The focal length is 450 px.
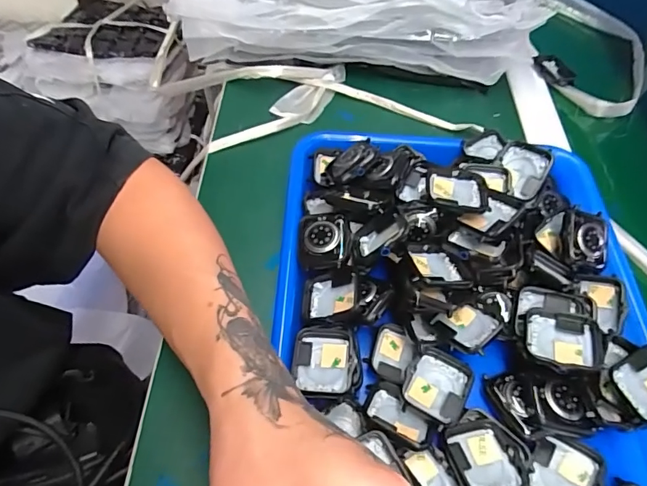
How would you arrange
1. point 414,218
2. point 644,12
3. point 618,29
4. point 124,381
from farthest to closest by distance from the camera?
point 644,12, point 618,29, point 124,381, point 414,218

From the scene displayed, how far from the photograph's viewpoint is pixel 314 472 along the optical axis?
163mm

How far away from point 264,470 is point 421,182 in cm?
23.7

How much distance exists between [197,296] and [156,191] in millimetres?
101

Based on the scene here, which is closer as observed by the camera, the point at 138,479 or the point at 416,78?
the point at 138,479

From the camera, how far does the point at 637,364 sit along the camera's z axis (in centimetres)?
27.6

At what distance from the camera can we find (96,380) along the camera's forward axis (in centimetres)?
42.2

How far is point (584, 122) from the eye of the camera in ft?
1.56

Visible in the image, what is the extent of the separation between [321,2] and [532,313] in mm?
328

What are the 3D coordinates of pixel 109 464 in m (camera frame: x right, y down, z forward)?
(-0.142, 0.147, 0.299)

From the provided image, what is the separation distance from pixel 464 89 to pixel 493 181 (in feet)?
0.58

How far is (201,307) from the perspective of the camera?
0.24m

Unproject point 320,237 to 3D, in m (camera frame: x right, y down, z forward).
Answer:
(-0.002, -0.004, 0.313)

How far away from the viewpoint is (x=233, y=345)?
213 millimetres

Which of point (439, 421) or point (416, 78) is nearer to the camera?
point (439, 421)

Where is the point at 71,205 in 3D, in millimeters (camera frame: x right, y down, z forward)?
(-162, -24, 289)

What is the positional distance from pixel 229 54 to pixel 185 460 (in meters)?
0.38

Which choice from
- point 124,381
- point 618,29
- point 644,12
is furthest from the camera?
point 644,12

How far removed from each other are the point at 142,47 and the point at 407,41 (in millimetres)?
706

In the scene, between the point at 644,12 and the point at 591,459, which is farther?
the point at 644,12

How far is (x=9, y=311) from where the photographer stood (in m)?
0.30

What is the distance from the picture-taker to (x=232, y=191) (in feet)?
1.41

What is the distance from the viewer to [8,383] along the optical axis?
0.31 meters
